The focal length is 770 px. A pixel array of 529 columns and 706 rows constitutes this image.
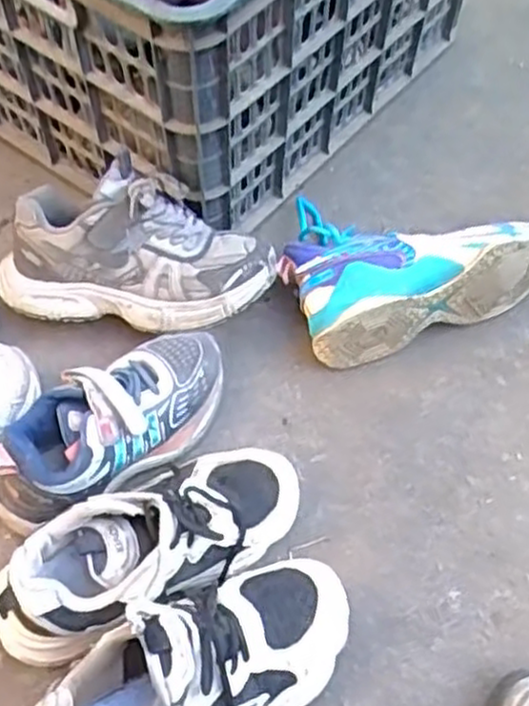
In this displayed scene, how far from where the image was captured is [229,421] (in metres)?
0.669

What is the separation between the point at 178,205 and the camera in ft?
2.234

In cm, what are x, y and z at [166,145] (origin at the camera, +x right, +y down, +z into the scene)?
(-8.3, -17.5, 65.9)

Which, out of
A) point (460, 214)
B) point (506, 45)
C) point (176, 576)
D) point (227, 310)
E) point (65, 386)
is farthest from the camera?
point (506, 45)

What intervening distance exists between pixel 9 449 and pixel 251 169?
1.123ft

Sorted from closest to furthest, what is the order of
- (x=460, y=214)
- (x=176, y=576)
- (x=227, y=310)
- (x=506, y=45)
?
(x=176, y=576), (x=227, y=310), (x=460, y=214), (x=506, y=45)

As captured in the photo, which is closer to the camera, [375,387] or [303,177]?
[375,387]

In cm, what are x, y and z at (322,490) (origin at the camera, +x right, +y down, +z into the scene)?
(4.9, 11.6, 63.8)

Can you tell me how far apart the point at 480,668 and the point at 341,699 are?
0.107 metres

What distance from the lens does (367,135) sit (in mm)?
874

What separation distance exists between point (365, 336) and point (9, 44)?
1.394ft

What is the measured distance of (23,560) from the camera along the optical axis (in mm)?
512

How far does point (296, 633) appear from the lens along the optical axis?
1.714 feet

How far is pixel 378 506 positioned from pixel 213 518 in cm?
14.8

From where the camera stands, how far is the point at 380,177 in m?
0.862

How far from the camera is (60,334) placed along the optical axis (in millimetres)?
705

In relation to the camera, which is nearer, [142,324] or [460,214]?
[142,324]

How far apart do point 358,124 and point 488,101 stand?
0.157 meters

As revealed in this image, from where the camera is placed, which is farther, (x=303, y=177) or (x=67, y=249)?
(x=303, y=177)

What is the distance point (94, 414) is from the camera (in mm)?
595

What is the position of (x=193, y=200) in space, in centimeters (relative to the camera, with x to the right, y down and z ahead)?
(-6.4, -13.6, 69.5)

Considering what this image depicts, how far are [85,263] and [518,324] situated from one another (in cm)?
40.2

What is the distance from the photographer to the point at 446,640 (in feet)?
1.873
